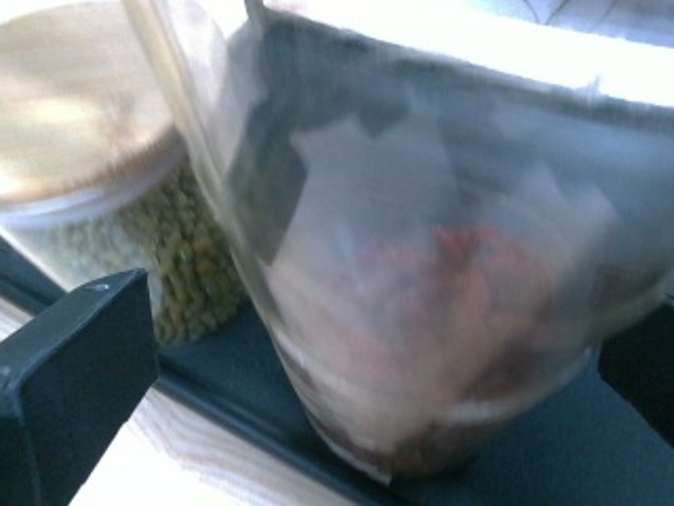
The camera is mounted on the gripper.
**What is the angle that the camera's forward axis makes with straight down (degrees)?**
34 deg

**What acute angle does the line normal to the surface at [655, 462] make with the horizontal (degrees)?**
89 deg

